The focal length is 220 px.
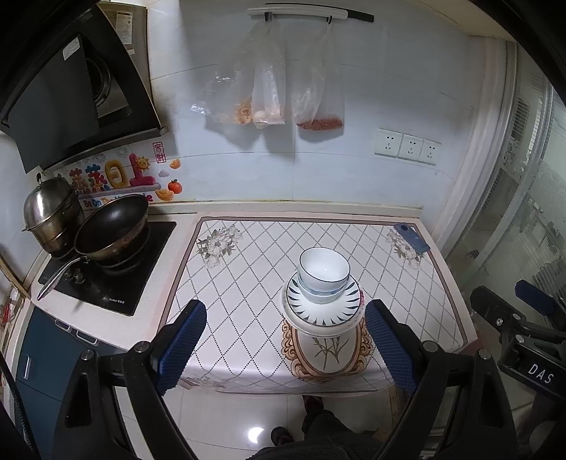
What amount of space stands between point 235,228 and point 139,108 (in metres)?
0.501

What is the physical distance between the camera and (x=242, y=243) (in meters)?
0.668

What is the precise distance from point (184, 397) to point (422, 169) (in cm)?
156.7

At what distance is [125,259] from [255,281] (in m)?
0.411

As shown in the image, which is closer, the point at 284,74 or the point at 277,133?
the point at 284,74

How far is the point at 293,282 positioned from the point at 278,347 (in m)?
0.161

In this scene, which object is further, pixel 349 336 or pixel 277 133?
pixel 277 133

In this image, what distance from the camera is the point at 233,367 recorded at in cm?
39.5

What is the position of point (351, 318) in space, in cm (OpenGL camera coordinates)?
(14.9, -17.3, -44.3)

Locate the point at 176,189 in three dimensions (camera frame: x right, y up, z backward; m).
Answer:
(-0.406, 0.190, -0.726)

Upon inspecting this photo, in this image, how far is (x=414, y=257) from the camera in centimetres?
62.8

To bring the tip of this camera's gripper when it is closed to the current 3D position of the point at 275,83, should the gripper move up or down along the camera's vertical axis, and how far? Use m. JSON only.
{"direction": "up", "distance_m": 0.405}

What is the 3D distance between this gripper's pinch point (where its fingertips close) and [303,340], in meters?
0.372

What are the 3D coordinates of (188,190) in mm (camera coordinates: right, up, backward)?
(-355, 185, -731)

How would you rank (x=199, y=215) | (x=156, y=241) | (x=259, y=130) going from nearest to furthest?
1. (x=259, y=130)
2. (x=156, y=241)
3. (x=199, y=215)

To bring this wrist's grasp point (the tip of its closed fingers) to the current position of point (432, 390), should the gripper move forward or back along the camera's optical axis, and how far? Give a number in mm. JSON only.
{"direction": "back", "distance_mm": 85}

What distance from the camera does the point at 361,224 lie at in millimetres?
747

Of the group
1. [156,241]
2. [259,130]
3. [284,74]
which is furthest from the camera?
[156,241]

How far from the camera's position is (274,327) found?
0.470 meters

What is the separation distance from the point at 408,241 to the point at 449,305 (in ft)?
0.904

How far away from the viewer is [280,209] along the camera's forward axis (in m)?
0.775

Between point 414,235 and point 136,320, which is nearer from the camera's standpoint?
point 136,320

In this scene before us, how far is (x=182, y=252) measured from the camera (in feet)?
2.078

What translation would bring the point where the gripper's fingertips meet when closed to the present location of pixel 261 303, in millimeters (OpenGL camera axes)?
(-56, -121, -387)

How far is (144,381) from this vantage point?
0.051 m

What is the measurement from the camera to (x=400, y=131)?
55.5 cm

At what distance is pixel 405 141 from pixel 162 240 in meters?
0.891
